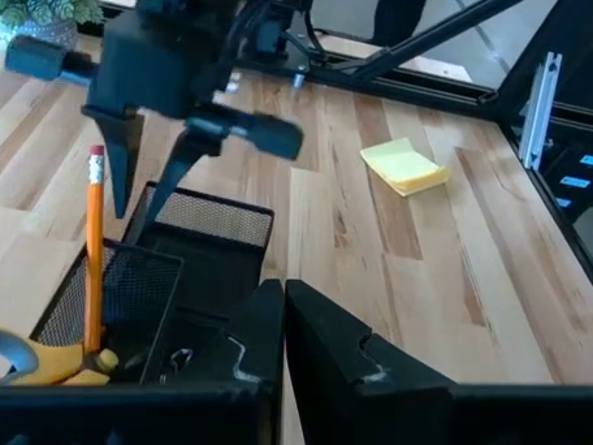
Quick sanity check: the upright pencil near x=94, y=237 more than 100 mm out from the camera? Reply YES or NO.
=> YES.
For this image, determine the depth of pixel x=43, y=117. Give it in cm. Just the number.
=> 42
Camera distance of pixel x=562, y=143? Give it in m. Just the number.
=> 0.70
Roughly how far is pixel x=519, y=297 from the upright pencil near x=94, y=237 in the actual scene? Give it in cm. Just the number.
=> 38
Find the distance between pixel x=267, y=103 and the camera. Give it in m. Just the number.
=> 0.55
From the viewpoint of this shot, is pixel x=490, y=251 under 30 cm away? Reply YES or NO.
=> NO.
